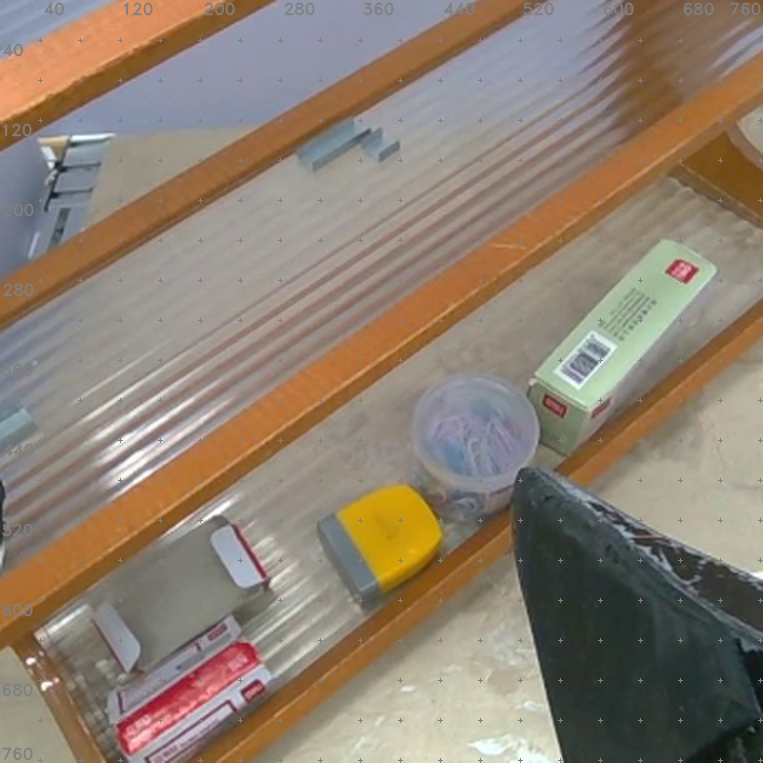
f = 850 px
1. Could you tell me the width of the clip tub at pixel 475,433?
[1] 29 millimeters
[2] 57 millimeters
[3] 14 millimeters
[2] 57 millimeters
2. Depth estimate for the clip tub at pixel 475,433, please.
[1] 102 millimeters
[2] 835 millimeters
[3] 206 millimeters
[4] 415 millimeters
[4] 415 millimeters
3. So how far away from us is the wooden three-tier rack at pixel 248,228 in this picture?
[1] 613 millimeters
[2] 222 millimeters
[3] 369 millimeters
[3] 369 millimeters
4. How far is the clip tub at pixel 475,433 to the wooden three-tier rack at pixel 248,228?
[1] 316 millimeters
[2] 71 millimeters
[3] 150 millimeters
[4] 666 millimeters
[3] 150 millimeters
